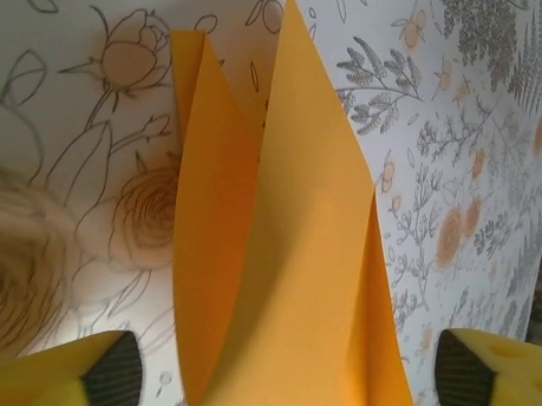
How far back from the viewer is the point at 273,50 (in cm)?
13.2

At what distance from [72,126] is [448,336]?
0.276 ft

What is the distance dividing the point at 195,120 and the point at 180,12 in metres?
0.03

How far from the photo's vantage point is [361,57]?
0.17 metres

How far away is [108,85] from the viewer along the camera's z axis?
97 millimetres

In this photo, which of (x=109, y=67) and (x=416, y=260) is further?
(x=416, y=260)

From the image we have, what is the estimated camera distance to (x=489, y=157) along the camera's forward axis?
317mm

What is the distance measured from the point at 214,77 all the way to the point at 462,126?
0.20m

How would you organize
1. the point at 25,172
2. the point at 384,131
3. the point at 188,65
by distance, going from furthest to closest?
the point at 384,131, the point at 188,65, the point at 25,172

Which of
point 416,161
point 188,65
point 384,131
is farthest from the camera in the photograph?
point 416,161

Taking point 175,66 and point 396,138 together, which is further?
point 396,138

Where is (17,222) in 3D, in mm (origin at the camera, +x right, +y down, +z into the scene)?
(-49, 4, 90)

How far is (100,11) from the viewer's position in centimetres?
9.2

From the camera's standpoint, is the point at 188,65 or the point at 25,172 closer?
the point at 25,172

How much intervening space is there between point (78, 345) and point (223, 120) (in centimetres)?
6.4

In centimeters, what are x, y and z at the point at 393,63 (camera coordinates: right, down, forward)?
(5.1, -5.8, 18.8)

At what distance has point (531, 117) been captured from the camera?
0.39 meters

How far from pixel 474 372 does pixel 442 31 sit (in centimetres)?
18.7

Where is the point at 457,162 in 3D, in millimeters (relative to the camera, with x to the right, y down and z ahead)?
(111, -24, 269)

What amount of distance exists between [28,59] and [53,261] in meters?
0.04

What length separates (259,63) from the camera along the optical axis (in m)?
0.13

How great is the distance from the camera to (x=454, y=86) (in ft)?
0.80

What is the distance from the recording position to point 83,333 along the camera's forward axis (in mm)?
106
